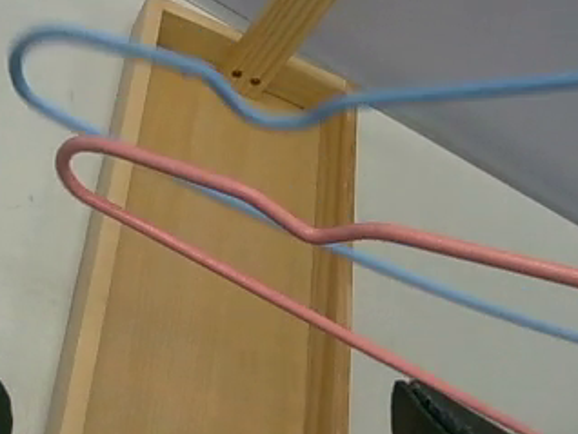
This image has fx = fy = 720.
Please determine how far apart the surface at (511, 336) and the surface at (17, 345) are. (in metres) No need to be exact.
approx. 0.54m
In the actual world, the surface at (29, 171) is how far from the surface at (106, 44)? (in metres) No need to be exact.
approx. 0.16m
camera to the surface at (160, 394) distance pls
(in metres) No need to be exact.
approx. 0.56m
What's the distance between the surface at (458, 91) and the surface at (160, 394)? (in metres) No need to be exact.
approx. 0.52m
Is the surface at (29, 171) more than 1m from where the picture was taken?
no
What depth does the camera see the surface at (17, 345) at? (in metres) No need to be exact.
approx. 0.52m
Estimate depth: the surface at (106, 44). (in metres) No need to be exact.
approx. 0.68m
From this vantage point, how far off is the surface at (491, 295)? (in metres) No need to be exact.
approx. 0.83m
